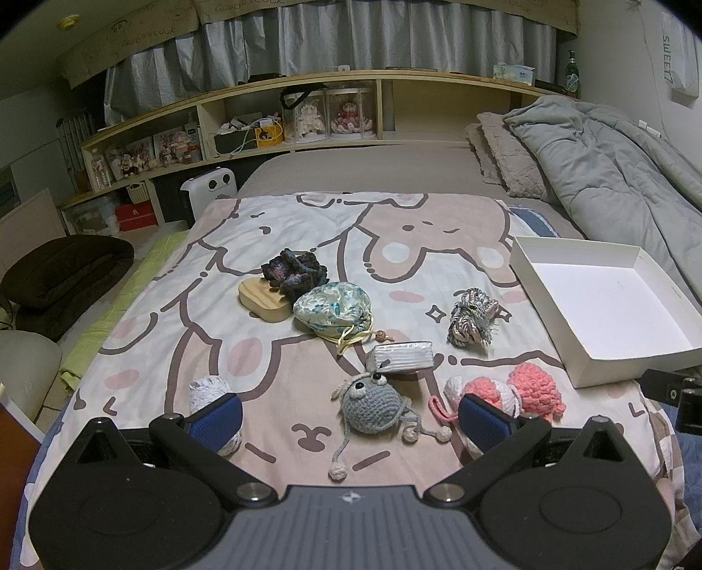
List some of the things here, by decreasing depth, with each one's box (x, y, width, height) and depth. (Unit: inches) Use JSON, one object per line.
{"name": "gray rope bundle", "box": [447, 288, 52, 60], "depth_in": 14.6}
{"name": "white yarn bundle", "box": [189, 375, 52, 81], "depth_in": 11.0}
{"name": "pink crocheted toy", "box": [429, 363, 137, 60], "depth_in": 10.8}
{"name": "gray crocheted toy", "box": [328, 373, 123, 108], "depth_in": 10.5}

